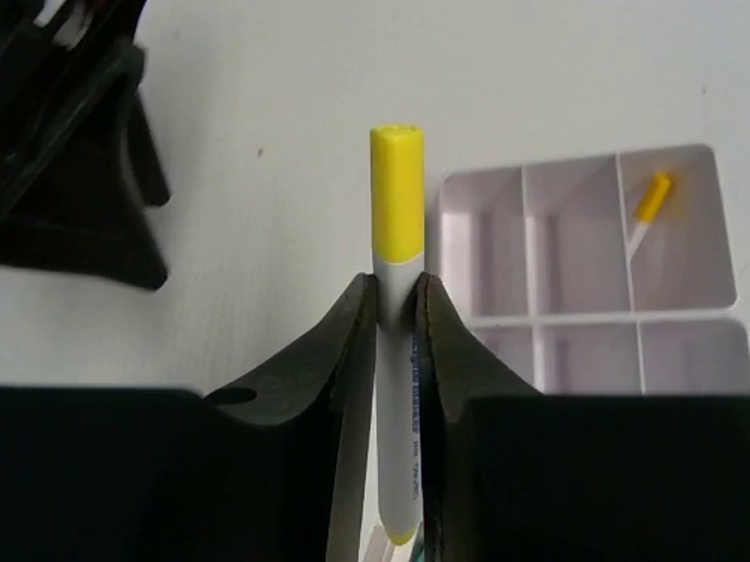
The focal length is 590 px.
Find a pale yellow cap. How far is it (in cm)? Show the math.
Location: (396, 144)
Opposite edges: (397, 124), (397, 262)
Span in the image = 262 − 124 = 138 px
True span ≈ 3.3 cm
Distance = focal length × true span ÷ span in the image = 590 × 3.3 ÷ 138 = 14.1 cm
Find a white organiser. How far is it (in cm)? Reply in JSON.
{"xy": [578, 319], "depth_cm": 32.3}
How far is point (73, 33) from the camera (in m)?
0.202
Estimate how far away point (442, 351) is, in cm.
9.6
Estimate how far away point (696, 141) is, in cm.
48.1
